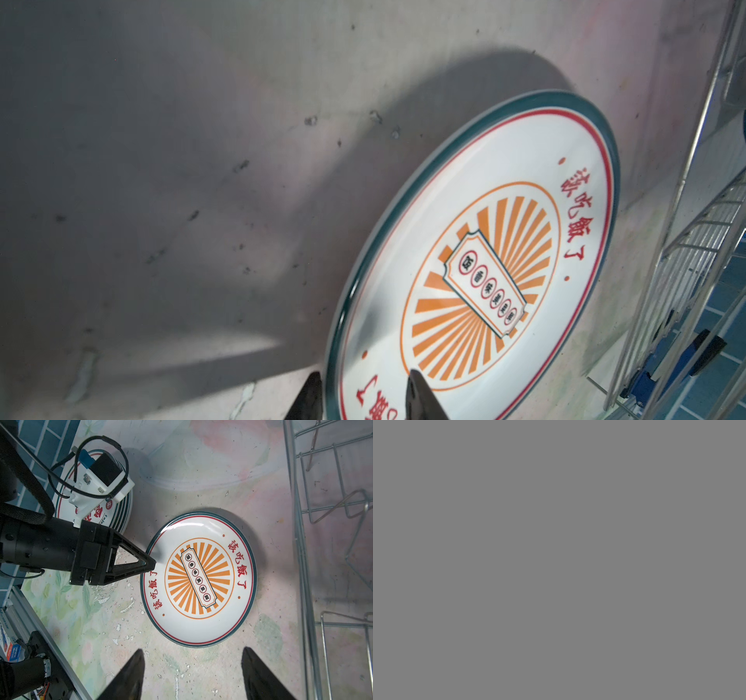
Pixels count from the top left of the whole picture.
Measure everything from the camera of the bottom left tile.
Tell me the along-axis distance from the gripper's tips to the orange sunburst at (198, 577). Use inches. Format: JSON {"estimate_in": 5.5}
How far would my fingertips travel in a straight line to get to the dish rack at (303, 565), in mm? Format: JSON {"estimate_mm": 172}
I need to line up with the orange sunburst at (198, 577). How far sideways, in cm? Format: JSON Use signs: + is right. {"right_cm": 1.4}
